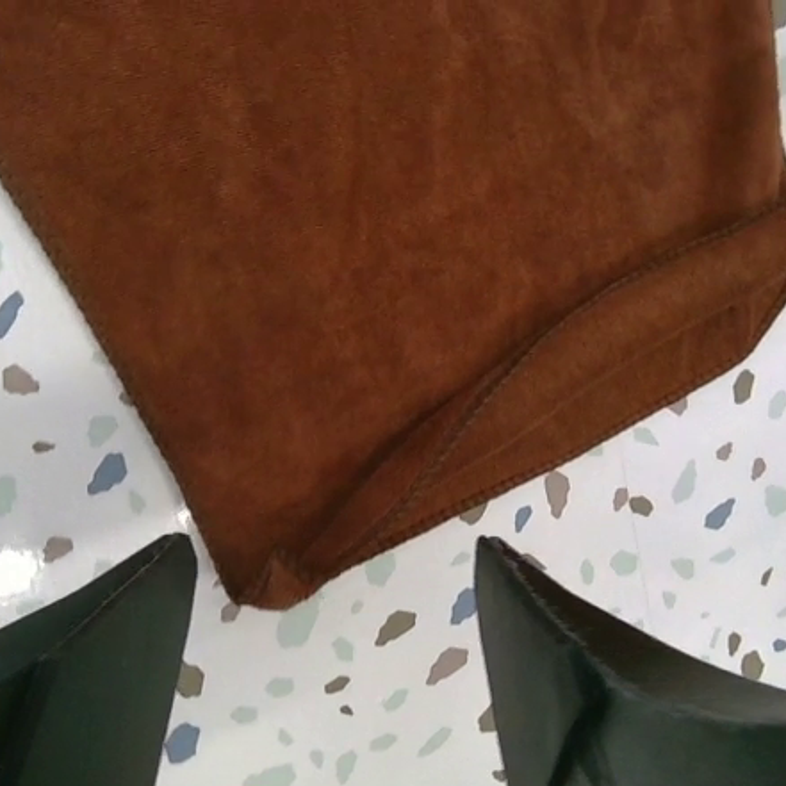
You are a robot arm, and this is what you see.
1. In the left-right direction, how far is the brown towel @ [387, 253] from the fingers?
Right by 1.5 cm.
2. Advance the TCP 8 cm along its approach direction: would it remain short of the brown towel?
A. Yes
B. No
A
